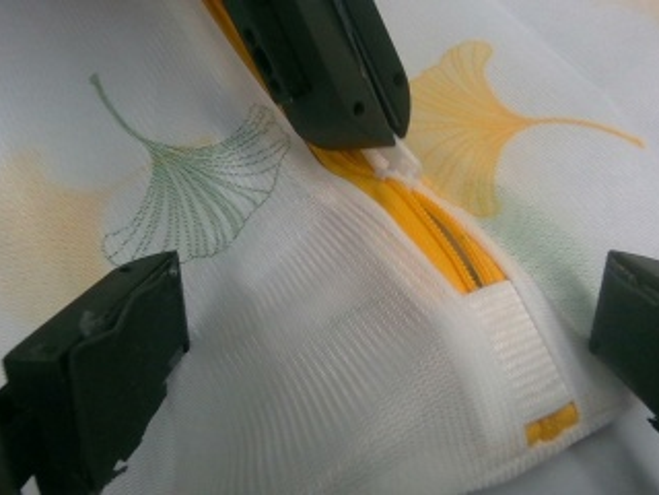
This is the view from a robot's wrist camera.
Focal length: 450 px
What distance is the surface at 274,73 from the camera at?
Close to 8.6cm.
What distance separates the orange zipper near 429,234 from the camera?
Approximately 8.9cm.
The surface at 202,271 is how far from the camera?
I'd estimate 10.3cm.
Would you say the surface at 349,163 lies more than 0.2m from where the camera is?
nope
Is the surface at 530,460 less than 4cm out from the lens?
nope
